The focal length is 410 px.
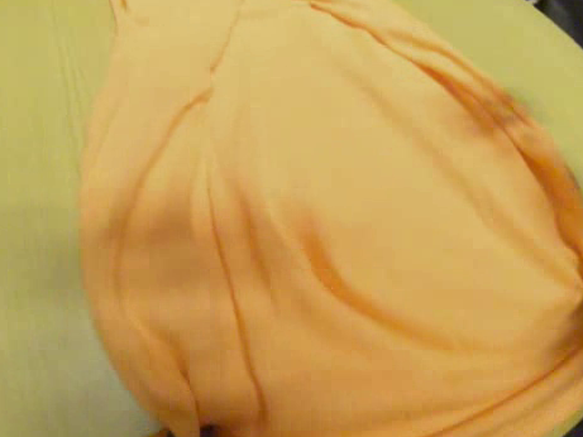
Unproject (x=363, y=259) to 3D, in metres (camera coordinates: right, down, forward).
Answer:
(0.032, 0.020, 0.178)

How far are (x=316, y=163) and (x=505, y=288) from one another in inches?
4.98

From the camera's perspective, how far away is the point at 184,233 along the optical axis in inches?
6.37

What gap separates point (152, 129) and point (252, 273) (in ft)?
0.304

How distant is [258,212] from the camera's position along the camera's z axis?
0.566 feet

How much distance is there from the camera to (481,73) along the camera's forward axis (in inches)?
11.00

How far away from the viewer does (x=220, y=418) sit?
5.16 inches

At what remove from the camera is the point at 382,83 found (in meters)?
0.245

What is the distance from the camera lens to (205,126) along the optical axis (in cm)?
19.1

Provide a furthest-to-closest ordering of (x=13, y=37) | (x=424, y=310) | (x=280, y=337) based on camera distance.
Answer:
(x=13, y=37) → (x=424, y=310) → (x=280, y=337)

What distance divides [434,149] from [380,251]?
89mm

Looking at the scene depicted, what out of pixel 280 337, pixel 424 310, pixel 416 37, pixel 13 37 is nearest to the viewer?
pixel 280 337

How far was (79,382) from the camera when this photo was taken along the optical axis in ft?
0.400

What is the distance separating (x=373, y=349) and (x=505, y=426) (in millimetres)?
98

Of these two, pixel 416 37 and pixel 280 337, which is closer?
pixel 280 337

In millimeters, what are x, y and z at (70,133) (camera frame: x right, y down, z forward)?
(-106, -52, 176)

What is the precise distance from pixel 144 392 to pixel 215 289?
0.173 feet

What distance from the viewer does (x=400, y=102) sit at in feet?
0.784

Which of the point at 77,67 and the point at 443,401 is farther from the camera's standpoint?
the point at 77,67

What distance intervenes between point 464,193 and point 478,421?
135 millimetres

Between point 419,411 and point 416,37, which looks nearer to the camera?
point 419,411

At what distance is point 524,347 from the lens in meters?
0.186

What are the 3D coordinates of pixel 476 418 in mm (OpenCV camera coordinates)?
(97, 103, 161)
